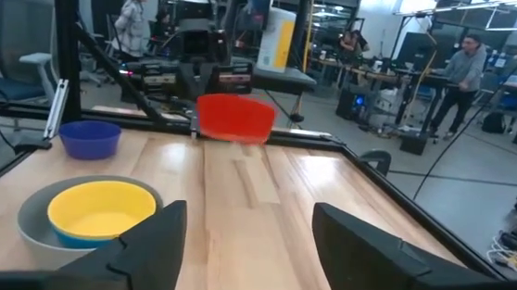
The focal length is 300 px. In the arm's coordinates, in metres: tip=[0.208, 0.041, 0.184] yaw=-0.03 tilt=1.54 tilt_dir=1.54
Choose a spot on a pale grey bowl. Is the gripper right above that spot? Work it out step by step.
Pale grey bowl: at (54, 256)
Spot straight below the gripper: below the image
Gap right in the image ~ -0.150 m
Gap up in the image ~ 0.125 m
Image right, in the arm's axes = (cos(yaw), sin(yaw)) = (cos(-0.03), sin(-0.03)) = (1.000, -0.030)
Image up, in the arm's axes = (-sin(yaw), cos(yaw)) = (0.030, 1.000)
Move = gap right * image right + gap up * image up = -0.150 * (1.000, -0.030) + 0.125 * (0.030, 1.000) = (-0.146, 0.130) m
Target = tip + move = (0.208, 0.041) + (-0.146, 0.130) = (0.062, 0.171) m
Distance to move = sqrt((-0.146)**2 + 0.130**2) = 0.195 m
Lined up (within 0.02 m)? 0.195 >= 0.02, so no
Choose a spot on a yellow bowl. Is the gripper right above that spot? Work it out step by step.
Yellow bowl: at (96, 209)
Spot straight below the gripper: below the image
Gap right in the image ~ -0.158 m
Gap up in the image ~ 0.242 m
Image right, in the arm's axes = (cos(yaw), sin(yaw)) = (cos(-0.03), sin(-0.03)) = (1.000, -0.030)
Image up, in the arm's axes = (-sin(yaw), cos(yaw)) = (0.030, 1.000)
Move = gap right * image right + gap up * image up = -0.158 * (1.000, -0.030) + 0.242 * (0.030, 1.000) = (-0.151, 0.247) m
Target = tip + move = (0.208, 0.041) + (-0.151, 0.247) = (0.057, 0.288) m
Distance to move = sqrt((-0.151)**2 + 0.247**2) = 0.289 m
Lined up (within 0.02 m)? 0.289 >= 0.02, so no
